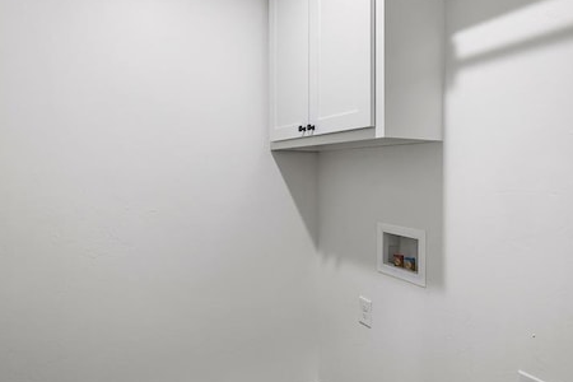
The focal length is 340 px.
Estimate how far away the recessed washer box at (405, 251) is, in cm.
141.7
